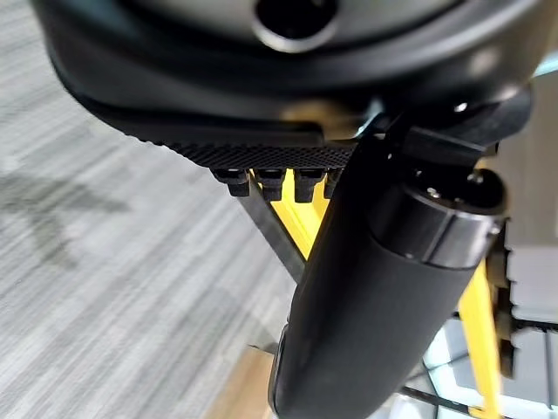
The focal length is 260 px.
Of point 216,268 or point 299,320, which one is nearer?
point 299,320

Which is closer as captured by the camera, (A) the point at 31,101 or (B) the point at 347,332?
(B) the point at 347,332

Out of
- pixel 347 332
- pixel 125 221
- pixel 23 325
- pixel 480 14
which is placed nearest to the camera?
pixel 480 14

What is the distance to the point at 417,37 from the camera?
3.9cm

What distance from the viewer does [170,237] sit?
0.671 m

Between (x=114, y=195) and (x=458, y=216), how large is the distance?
2.220 ft

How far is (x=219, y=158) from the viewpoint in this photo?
88 millimetres

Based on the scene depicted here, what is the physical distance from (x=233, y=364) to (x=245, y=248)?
0.351 metres

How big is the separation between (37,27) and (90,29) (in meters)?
0.713

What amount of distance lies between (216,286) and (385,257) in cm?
77.5

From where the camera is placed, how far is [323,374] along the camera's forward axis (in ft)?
0.239

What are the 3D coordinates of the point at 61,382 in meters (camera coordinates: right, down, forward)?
(-0.439, 0.305, 0.504)

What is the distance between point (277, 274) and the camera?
0.965 m

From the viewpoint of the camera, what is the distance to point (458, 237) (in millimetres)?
50

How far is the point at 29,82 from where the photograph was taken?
0.475 m

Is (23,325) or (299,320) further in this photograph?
(23,325)

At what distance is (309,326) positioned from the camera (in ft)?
0.230

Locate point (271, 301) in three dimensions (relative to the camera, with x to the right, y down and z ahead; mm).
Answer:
(-64, 276, 937)

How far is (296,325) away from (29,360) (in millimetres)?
653

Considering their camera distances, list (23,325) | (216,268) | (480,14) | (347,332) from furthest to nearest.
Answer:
(216,268) → (23,325) → (347,332) → (480,14)

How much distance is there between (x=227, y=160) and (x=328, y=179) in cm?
7.0

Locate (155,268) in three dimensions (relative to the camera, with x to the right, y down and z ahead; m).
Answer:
(-0.325, 0.108, 0.643)

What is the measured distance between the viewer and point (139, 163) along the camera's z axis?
2.020ft
